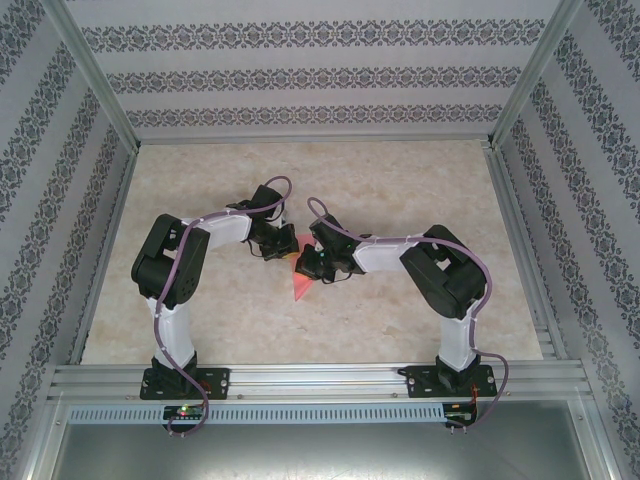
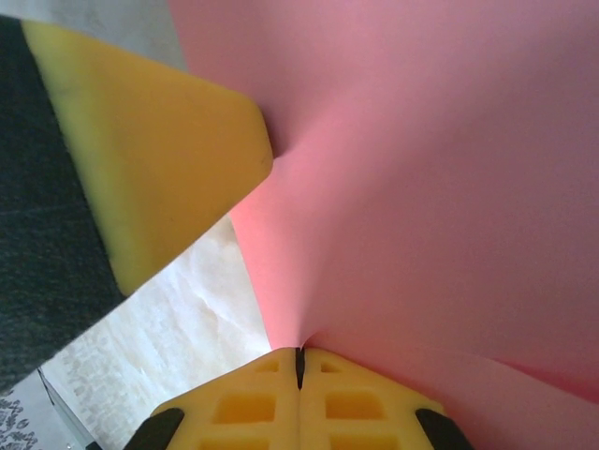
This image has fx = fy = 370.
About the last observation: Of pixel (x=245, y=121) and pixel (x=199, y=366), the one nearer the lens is pixel (x=245, y=121).
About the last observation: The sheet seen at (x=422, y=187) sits 5.9 cm from the camera.
